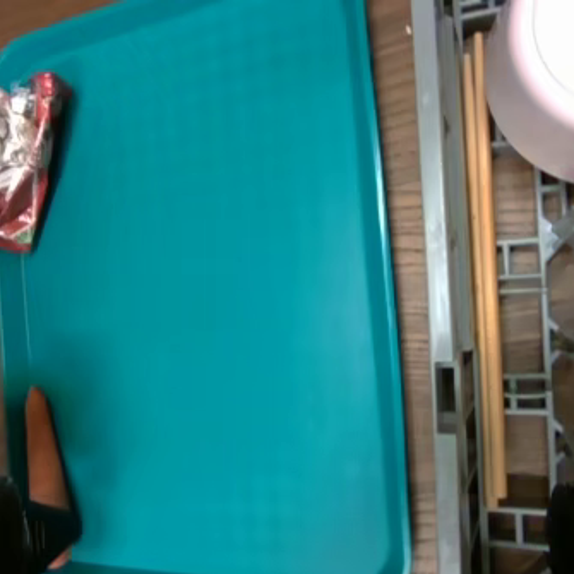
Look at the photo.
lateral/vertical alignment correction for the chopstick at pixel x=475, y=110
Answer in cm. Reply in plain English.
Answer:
Approximately 9.6 cm to the right and 4.4 cm up.
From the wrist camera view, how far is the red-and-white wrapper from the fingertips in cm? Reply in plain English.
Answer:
39.3 cm from the fingertips.
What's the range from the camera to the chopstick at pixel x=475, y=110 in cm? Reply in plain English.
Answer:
Estimated at 28.6 cm.
